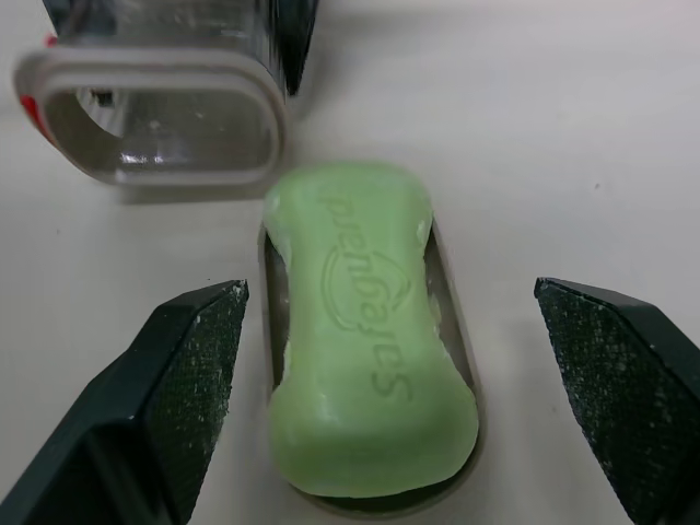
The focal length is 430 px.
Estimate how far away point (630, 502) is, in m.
0.068
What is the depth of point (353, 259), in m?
0.105
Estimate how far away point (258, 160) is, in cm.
13.5
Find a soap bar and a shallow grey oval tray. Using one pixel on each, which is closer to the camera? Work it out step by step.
Soap bar: pixel (366, 373), depth: about 8.9 cm
Shallow grey oval tray: pixel (447, 288), depth: about 12.1 cm
Compare the depths: 8.9 < 12.1
Answer: soap bar
